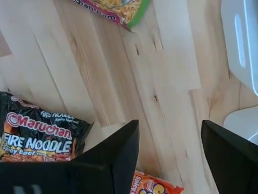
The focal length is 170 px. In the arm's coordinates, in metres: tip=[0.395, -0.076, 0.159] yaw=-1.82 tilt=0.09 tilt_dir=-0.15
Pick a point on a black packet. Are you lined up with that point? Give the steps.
Black packet: at (40, 134)
Where the gripper would land: (162, 81)
Offset right in the picture: about -0.186 m
Offset up in the picture: about -0.076 m
Picture right, in the arm's axes = (cos(yaw), sin(yaw)) = (cos(-1.82), sin(-1.82)) = (-0.247, -0.969)
Picture up, in the arm's axes = (-sin(yaw), cos(yaw)) = (0.969, -0.247)
Move = offset right * picture right + offset up * picture up = -0.186 * (-0.247, -0.969) + (-0.076) * (0.969, -0.247) = (-0.028, 0.199) m
Goal = tip + move = (0.395, -0.076) + (-0.028, 0.199) = (0.367, 0.123) m
Length of the move = sqrt((-0.028)^2 + 0.199^2) = 0.201 m
Lined up (within 0.02 m)? 0.201 >= 0.02, so no
